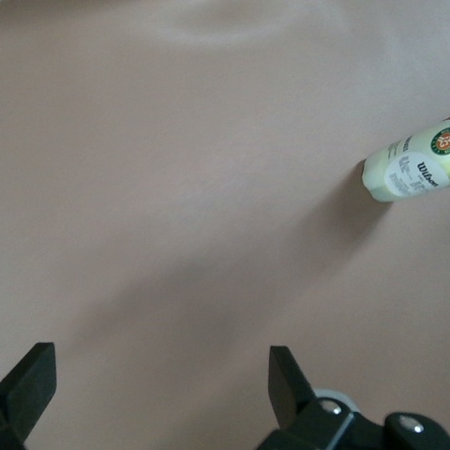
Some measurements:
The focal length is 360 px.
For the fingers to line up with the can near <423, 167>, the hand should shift 27.7 centimetres to the right.
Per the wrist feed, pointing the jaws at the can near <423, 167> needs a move up.
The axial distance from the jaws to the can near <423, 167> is 25.3 centimetres.
